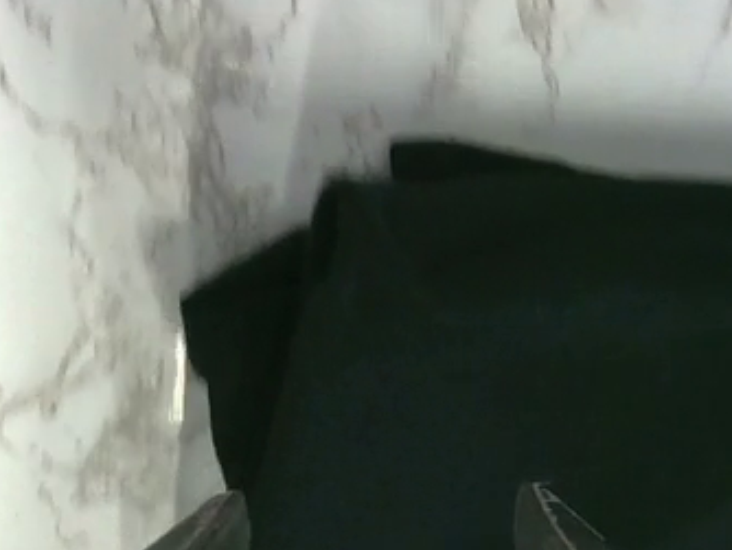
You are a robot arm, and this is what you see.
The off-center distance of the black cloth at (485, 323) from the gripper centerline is 1 in right.
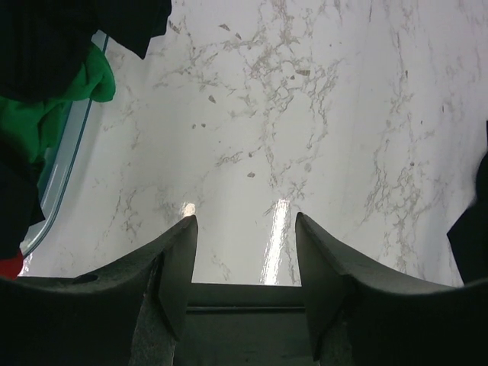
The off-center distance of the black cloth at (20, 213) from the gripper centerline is 6 in left.
